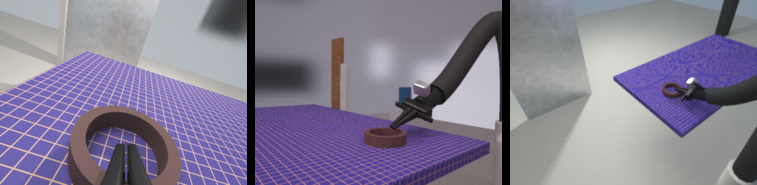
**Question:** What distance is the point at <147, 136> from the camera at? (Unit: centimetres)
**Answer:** roughly 16.3 centimeters

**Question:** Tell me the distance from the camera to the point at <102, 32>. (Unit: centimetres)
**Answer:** roughly 130.4 centimeters

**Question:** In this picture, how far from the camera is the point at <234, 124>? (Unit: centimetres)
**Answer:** roughly 26.7 centimeters

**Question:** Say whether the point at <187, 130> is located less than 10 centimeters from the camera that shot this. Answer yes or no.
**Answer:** no

